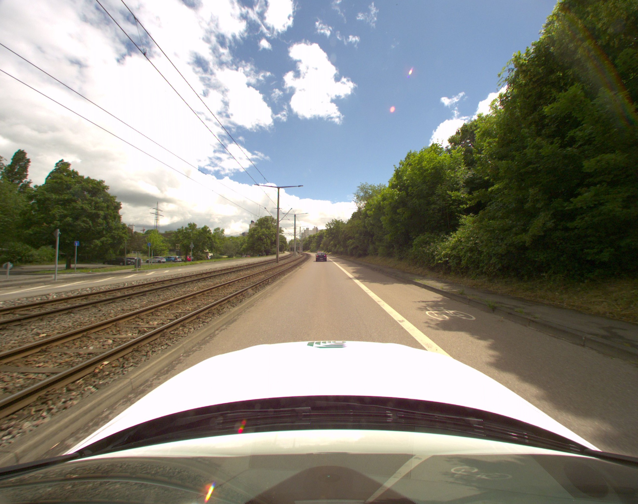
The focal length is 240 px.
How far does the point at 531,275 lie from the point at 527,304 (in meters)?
2.50

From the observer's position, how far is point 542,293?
6.46m

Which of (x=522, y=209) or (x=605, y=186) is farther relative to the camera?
(x=522, y=209)

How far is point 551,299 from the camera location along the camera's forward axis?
6.14m

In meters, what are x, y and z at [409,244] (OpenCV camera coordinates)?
(7.21, -0.52, 20.06)

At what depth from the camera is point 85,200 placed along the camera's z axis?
97.3 ft

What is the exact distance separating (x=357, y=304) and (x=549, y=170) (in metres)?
6.23

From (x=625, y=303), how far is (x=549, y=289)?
173 centimetres

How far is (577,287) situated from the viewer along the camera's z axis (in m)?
5.98

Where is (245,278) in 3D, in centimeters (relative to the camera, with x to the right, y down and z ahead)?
(-472, 168, 1444)

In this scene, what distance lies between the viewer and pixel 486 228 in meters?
7.08

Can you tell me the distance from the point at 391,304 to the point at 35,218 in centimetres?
3957

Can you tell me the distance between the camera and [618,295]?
200 inches

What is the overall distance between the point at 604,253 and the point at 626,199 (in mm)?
1277

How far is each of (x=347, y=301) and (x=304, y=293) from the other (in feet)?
6.63

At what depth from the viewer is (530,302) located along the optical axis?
6.12m

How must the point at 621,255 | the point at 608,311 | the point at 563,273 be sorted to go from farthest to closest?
the point at 563,273, the point at 621,255, the point at 608,311

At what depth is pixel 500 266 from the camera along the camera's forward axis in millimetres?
8634

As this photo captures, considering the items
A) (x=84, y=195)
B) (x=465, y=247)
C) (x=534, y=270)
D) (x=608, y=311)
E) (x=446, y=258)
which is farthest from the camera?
(x=84, y=195)

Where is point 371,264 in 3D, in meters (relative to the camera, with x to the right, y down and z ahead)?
(4.95, 1.45, 24.46)

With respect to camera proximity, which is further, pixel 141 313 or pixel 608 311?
pixel 141 313

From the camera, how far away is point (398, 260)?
68.5ft

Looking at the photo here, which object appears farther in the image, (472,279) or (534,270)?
(472,279)
